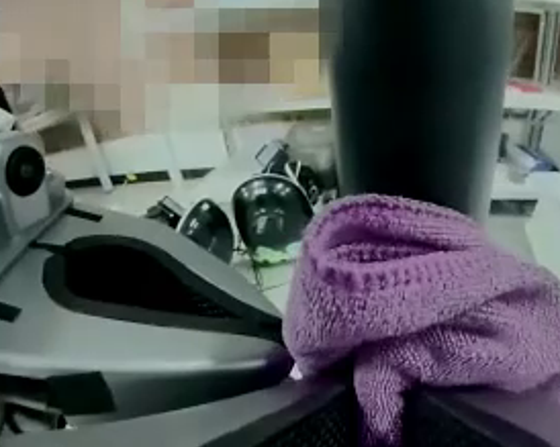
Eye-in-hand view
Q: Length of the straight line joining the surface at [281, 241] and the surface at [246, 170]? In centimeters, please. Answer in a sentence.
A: The distance separating the surface at [281, 241] and the surface at [246, 170] is roughly 85.4 cm.
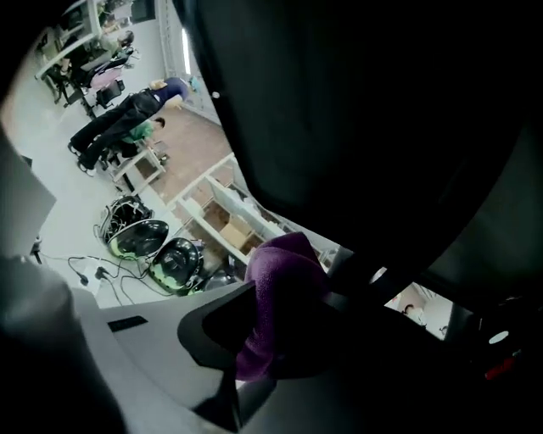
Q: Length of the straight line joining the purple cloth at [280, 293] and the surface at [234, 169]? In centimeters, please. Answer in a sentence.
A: The distance separating the purple cloth at [280, 293] and the surface at [234, 169] is roughly 190.6 cm.
